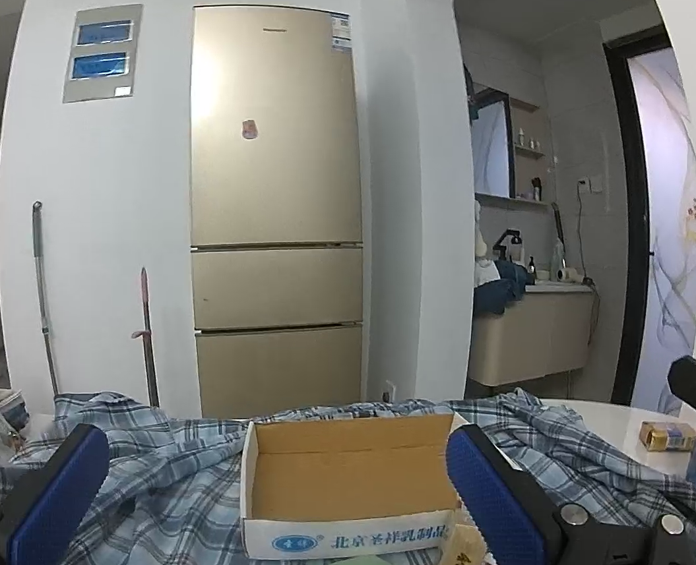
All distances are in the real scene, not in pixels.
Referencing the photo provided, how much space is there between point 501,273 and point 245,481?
1.47 meters

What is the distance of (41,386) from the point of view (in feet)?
4.51

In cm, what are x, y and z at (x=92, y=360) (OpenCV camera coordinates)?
(-108.4, 32.7, 145.9)

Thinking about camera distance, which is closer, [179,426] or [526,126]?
[179,426]

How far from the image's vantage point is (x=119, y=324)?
149.3cm

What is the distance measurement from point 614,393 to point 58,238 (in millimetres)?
2806

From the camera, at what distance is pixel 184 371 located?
63.03 inches

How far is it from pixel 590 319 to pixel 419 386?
1.01 m

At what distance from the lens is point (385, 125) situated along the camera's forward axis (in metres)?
1.65

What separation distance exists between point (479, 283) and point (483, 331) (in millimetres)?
201

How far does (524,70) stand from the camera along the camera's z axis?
208.3 cm

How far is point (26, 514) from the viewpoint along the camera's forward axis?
0.161 ft

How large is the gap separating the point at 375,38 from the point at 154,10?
1.03m

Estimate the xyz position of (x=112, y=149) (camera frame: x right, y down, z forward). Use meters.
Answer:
(-0.960, -0.580, 1.428)

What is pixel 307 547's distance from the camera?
24.4cm

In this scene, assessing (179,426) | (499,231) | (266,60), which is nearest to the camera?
(179,426)

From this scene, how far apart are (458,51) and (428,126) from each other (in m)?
0.41

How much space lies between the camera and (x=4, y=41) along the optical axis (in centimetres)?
155.0

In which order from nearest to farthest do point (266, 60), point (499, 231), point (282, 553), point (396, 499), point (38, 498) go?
point (38, 498)
point (282, 553)
point (396, 499)
point (266, 60)
point (499, 231)

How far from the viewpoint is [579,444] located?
0.36 meters

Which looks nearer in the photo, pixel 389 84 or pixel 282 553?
pixel 282 553

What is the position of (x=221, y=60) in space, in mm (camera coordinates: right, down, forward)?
(-361, -702, 1084)
